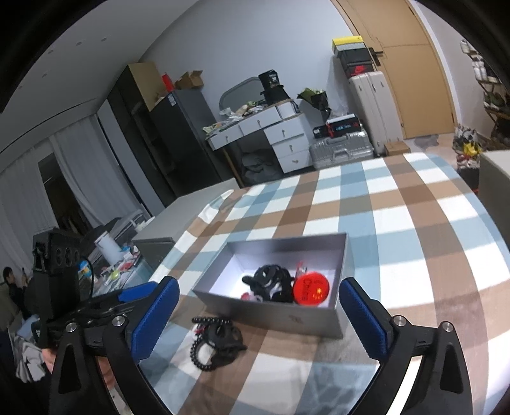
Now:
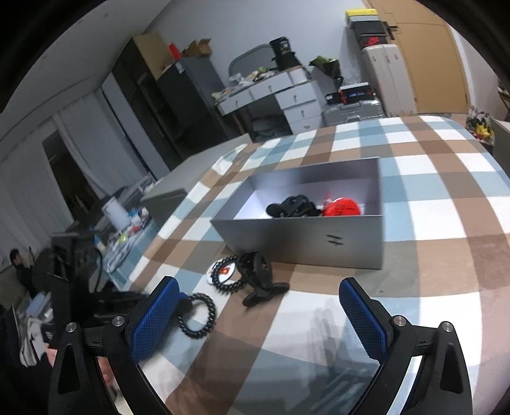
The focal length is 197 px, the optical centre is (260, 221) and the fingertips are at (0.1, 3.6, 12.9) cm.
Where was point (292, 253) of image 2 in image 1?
[264, 322]
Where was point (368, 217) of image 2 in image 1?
[323, 310]
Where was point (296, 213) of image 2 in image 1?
[269, 283]
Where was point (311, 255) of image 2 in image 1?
[280, 325]
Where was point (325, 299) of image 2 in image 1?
[292, 363]
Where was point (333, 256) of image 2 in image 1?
[299, 328]
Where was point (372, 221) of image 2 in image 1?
[327, 312]
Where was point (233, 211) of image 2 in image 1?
[211, 280]
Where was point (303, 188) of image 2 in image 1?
[279, 256]
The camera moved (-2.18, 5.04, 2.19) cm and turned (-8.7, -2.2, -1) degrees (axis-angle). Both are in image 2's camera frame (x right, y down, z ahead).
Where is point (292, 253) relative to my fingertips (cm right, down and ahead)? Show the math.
Same point in image 1: (264, 322)
Lens distortion: too large to triangulate
Depth by eye ≈ 19.4 cm
Right of the camera ≈ 3.3 cm
Down from the camera ≈ 3.2 cm
Offset = (right, down, depth) − fingertips = (3.3, 3.2, 19.4) − (0.1, 3.6, 12.9) = (3.2, -0.4, 6.5) cm
Between the fingers? no
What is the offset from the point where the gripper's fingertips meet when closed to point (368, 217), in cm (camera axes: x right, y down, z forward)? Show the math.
Same point in image 1: (323, 310)
Lens distortion: too large to triangulate
Depth by eye ≈ 12.3 cm
Right of the camera ≈ 7.6 cm
Down from the camera ≈ -0.3 cm
Offset = (right, down, depth) − fingertips = (7.6, -0.3, 12.3) − (0.1, 3.6, 12.9) = (7.5, -3.9, -0.6) cm
Between the fingers? no
